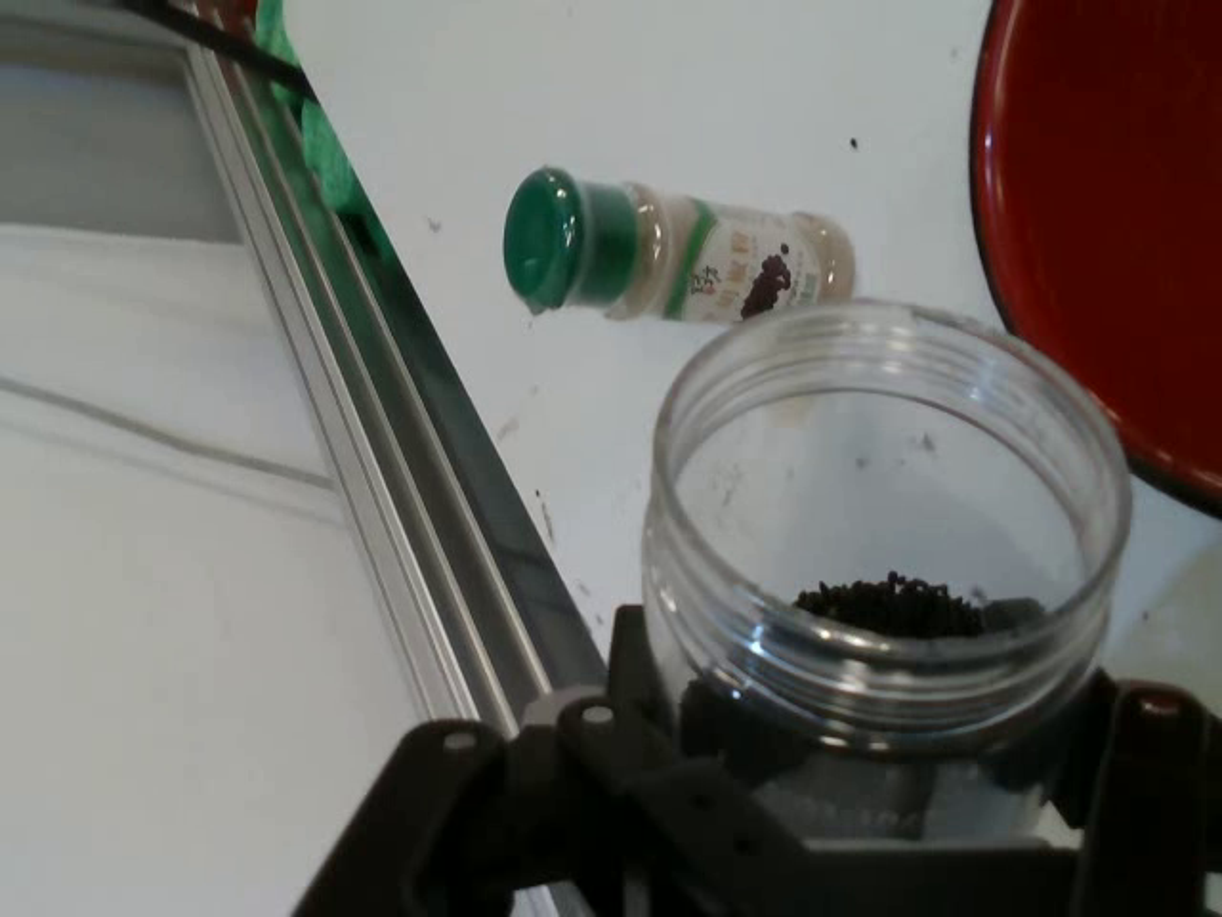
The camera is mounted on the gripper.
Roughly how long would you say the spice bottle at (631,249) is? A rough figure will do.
11 cm.

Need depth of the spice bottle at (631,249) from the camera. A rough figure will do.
31 cm.

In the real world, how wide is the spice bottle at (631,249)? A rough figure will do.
3 cm.

